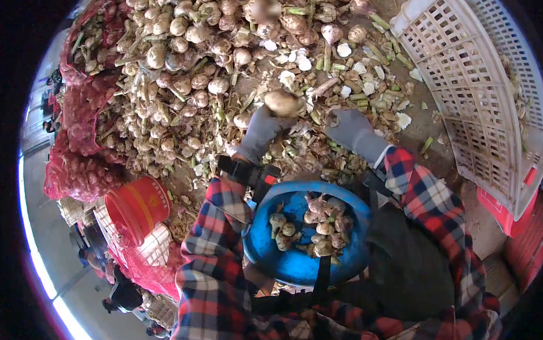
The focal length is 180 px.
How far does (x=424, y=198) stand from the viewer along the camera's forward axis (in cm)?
19.7

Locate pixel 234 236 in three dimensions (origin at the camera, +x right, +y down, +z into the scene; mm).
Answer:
(-61, 105, 264)

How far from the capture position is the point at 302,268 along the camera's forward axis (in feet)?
1.709

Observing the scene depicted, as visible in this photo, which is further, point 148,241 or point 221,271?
point 148,241

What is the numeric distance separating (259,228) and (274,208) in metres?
0.074

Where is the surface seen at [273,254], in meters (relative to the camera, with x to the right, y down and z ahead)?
(0.002, 0.269, 0.524)

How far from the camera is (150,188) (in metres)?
0.609

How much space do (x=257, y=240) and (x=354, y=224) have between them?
29.4cm

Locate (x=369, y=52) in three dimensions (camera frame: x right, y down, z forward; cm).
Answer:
(23.6, -29.9, 32.4)

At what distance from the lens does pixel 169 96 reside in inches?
16.48

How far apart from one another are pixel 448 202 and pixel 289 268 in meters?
0.488

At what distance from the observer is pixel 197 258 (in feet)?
0.693

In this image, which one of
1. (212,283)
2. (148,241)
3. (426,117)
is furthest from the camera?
(148,241)

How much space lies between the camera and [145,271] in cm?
59.5

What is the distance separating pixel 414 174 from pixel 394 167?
1.37 inches

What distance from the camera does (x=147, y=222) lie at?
537 millimetres

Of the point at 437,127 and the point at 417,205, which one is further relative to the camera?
the point at 437,127

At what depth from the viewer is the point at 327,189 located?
0.343 meters

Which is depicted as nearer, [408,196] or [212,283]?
[212,283]

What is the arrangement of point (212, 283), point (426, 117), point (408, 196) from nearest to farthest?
point (212, 283)
point (408, 196)
point (426, 117)

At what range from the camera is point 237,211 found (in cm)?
25.7

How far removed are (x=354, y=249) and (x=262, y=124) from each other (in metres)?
0.446

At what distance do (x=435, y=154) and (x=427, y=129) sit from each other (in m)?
0.080
